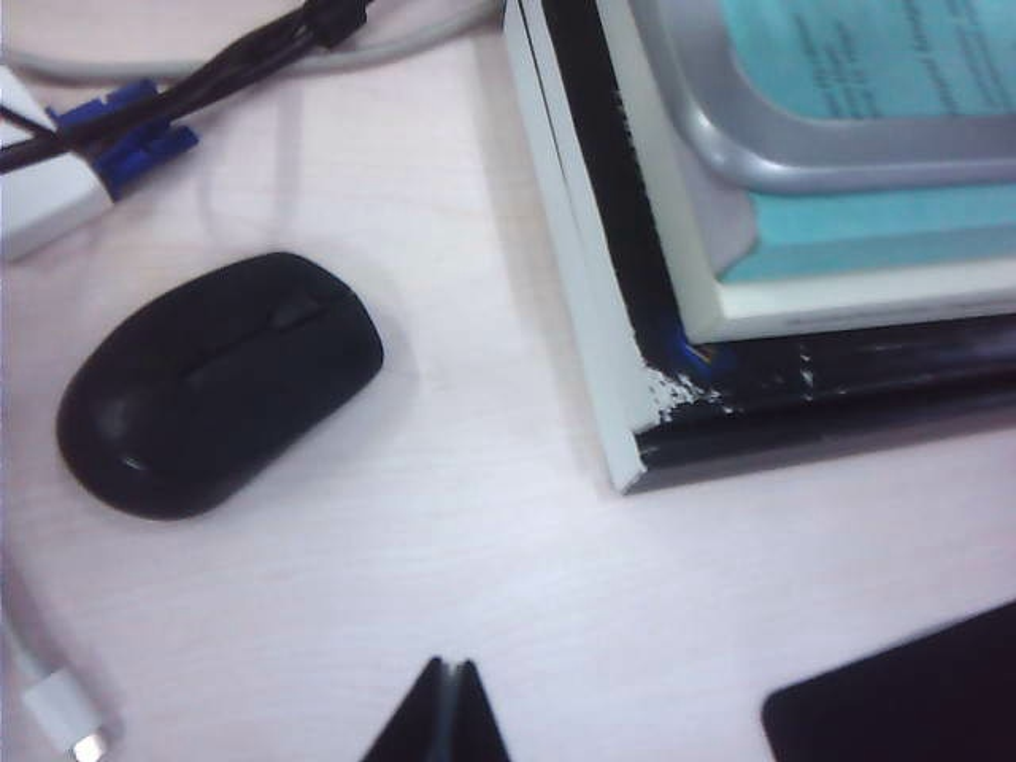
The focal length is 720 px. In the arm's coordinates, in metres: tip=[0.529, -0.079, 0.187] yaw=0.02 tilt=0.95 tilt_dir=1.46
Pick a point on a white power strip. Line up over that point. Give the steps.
White power strip: pixel (57, 194)
Going straight down, the gripper lands at: (404, 693)
Error right in the picture: about -0.126 m
Error up in the picture: about 0.146 m
Picture right, in the arm's axes = (cos(yaw), sin(yaw)) = (cos(0.02), sin(0.02)) = (1.000, 0.020)
Picture up, in the arm's axes = (-sin(yaw), cos(yaw)) = (-0.020, 1.000)
Move = error right * picture right + error up * picture up = -0.126 * (1.000, 0.020) + 0.146 * (-0.020, 1.000) = (-0.129, 0.143) m
Target = tip + move = (0.529, -0.079) + (-0.129, 0.143) = (0.400, 0.064) m
Distance to move = sqrt((-0.129)^2 + 0.143^2) = 0.193 m
Lined up already (within 0.02 m)? 0.193 >= 0.02, so no
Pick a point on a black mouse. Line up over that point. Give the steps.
Black mouse: pixel (224, 369)
Going straight down, the gripper lands at: (404, 693)
Error right in the picture: about -0.062 m
Error up in the picture: about 0.085 m
Picture right, in the arm's axes = (cos(yaw), sin(yaw)) = (cos(0.02), sin(0.02)) = (1.000, 0.020)
Picture up, in the arm's axes = (-sin(yaw), cos(yaw)) = (-0.020, 1.000)
Move = error right * picture right + error up * picture up = -0.062 * (1.000, 0.020) + 0.085 * (-0.020, 1.000) = (-0.064, 0.084) m
Target = tip + move = (0.529, -0.079) + (-0.064, 0.084) = (0.465, 0.005) m
Distance to move = sqrt((-0.064)^2 + 0.084^2) = 0.106 m
Lined up already (within 0.02 m)? 0.106 >= 0.02, so no
